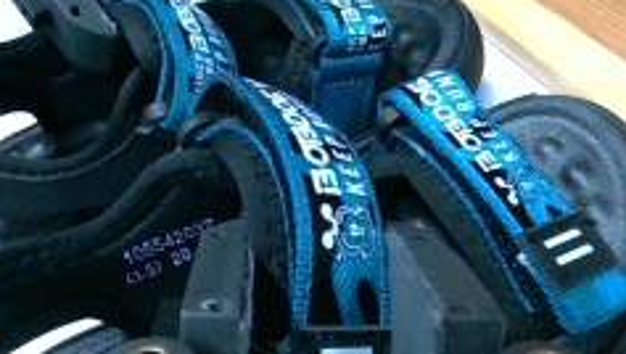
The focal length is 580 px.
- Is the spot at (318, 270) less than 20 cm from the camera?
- Yes
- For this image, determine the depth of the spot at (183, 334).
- 6.6 cm
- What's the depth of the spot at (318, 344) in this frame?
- 8.5 cm
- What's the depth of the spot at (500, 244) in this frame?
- 12.6 cm
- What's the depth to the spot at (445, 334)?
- 6.8 cm
